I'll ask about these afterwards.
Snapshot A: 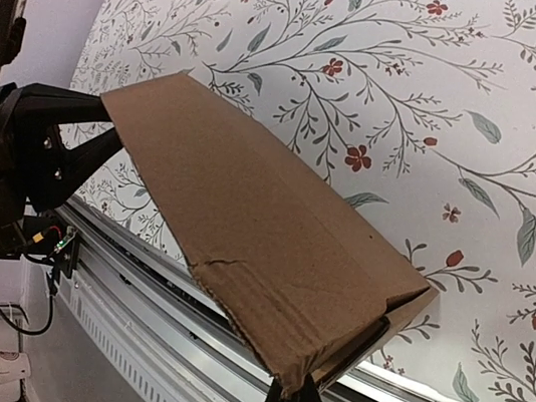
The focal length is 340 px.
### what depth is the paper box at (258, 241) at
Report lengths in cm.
10.7 cm

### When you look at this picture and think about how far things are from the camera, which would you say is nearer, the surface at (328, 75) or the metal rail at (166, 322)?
The surface at (328, 75)

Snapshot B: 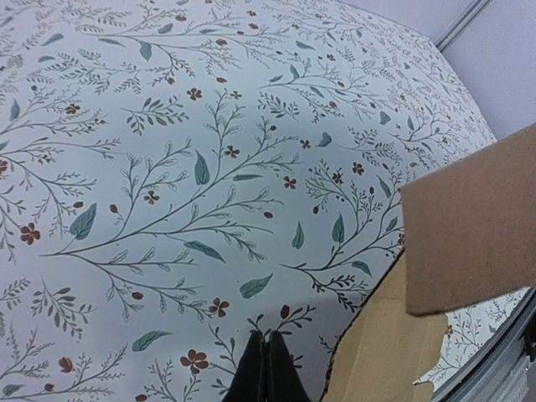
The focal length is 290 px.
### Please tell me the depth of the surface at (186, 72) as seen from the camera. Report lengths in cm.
29.0 cm

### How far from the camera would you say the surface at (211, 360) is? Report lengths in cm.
18.6 cm

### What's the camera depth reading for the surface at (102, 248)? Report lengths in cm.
19.2 cm

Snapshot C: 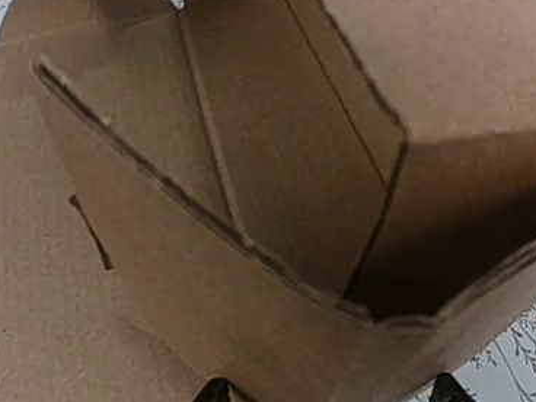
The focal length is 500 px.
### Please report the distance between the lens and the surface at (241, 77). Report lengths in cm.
18.6 cm

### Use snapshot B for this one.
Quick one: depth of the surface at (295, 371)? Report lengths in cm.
6.6 cm

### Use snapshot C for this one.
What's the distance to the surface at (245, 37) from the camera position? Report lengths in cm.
19.5 cm

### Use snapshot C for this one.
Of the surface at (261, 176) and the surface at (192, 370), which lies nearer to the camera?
The surface at (192, 370)

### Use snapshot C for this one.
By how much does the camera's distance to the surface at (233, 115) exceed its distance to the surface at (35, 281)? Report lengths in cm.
4.1 cm

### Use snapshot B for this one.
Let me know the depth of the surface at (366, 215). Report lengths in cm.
29.0 cm

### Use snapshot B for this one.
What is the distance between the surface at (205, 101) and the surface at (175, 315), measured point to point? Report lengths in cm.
20.7 cm

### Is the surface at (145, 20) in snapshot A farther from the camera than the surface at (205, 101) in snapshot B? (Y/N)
Y

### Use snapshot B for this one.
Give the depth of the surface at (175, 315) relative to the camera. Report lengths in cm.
19.2 cm

